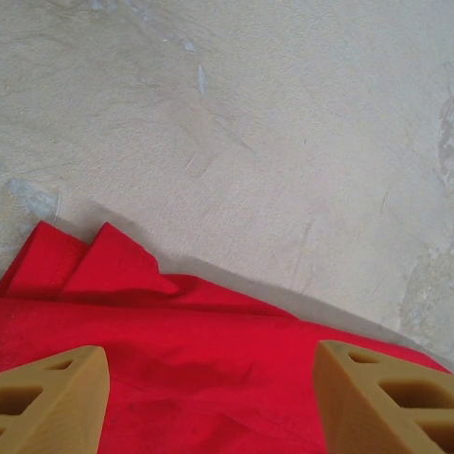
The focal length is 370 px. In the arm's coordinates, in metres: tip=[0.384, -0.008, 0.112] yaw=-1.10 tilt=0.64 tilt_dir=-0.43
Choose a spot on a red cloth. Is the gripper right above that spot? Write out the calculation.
Red cloth: pixel (211, 363)
Going straight down, the gripper lands at: (116, 291)
Gap right in the picture ≈ 0.049 m
Gap up in the picture ≈ -0.044 m
Picture right, in the arm's axes = (cos(yaw), sin(yaw)) = (cos(-1.10), sin(-1.10)) = (0.454, -0.891)
Picture up, in the arm's axes = (-sin(yaw), cos(yaw)) = (0.891, 0.454)
Move = gap right × picture right + gap up × picture up = 0.049 × (0.454, -0.891) + (-0.044) × (0.891, 0.454) = (-0.017, -0.064) m
Goal = tip + move = (0.384, -0.008) + (-0.017, -0.064) = (0.367, -0.072) m
Distance to move = √((-0.017)² + (-0.064)²) = 0.066 m
Lined up (within 0.02 m)? 0.066 ≥ 0.02, so no
